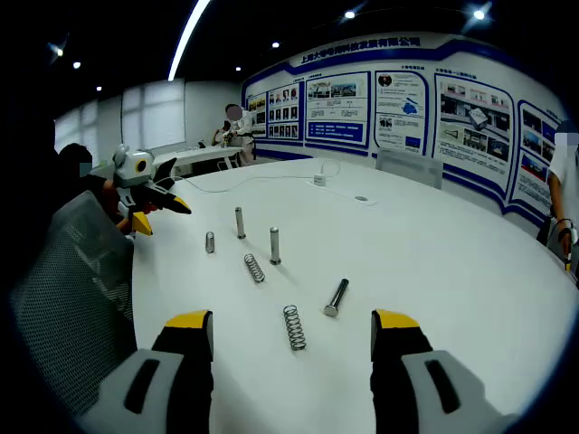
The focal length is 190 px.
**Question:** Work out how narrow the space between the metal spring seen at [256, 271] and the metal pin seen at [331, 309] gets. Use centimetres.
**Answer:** 9.0

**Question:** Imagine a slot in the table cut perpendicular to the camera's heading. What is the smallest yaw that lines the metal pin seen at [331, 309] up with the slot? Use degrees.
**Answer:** 63

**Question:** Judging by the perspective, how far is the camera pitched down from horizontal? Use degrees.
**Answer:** 25

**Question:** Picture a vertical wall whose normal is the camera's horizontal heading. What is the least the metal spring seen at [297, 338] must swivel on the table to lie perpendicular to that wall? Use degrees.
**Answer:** 11

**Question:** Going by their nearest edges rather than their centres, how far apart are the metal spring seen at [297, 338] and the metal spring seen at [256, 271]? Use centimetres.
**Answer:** 5.4

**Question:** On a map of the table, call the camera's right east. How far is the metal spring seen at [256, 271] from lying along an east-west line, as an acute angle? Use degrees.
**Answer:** 60

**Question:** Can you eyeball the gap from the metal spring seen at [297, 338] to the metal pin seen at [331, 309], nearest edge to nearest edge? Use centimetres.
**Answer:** 3.0

